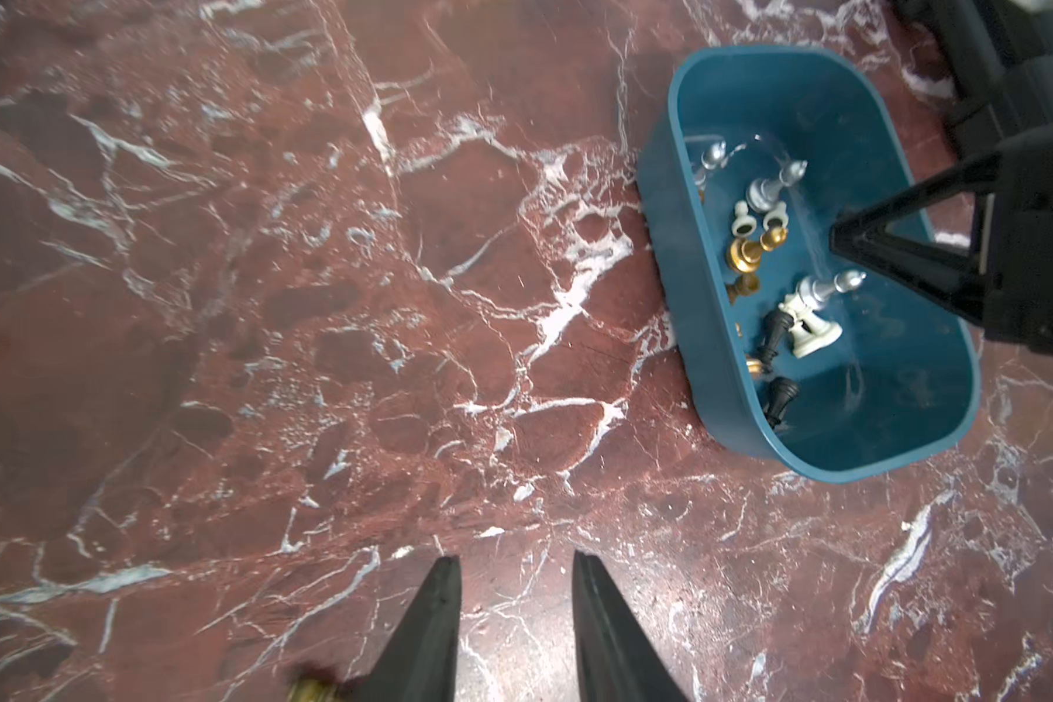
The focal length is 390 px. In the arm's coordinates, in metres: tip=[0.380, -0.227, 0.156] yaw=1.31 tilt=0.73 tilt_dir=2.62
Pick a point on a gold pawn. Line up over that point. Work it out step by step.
Gold pawn: pixel (744, 252)
Going straight down, the gripper lands at: (461, 500)
Gap right in the image ~ 0.193 m
Gap up in the image ~ 0.153 m
Image right, in the arm's axes = (cos(yaw), sin(yaw)) = (cos(1.31), sin(1.31)) = (0.258, 0.966)
Image up, in the arm's axes = (-sin(yaw), cos(yaw)) = (-0.966, 0.258)
Move = gap right * image right + gap up * image up = 0.193 * (0.258, 0.966) + 0.153 * (-0.966, 0.258) = (-0.098, 0.226) m
New position = tip + move = (0.380, -0.227) + (-0.098, 0.226) = (0.282, -0.001) m
Length of the move = sqrt((-0.098)**2 + 0.226**2) = 0.246 m
Lined up already (within 0.02 m)? 0.246 >= 0.02, so no
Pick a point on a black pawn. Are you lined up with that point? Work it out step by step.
Black pawn: pixel (783, 388)
Going straight down, the gripper lands at: (461, 500)
Gap right in the image ~ 0.213 m
Gap up in the image ~ 0.063 m
Image right, in the arm's axes = (cos(yaw), sin(yaw)) = (cos(1.31), sin(1.31)) = (0.258, 0.966)
Image up, in the arm's axes = (-sin(yaw), cos(yaw)) = (-0.966, 0.258)
Move = gap right * image right + gap up * image up = 0.213 * (0.258, 0.966) + 0.063 * (-0.966, 0.258) = (-0.006, 0.222) m
New position = tip + move = (0.380, -0.227) + (-0.006, 0.222) = (0.374, -0.005) m
Length of the move = sqrt((-0.006)**2 + 0.222**2) = 0.222 m
Lined up (within 0.02 m)? 0.222 >= 0.02, so no
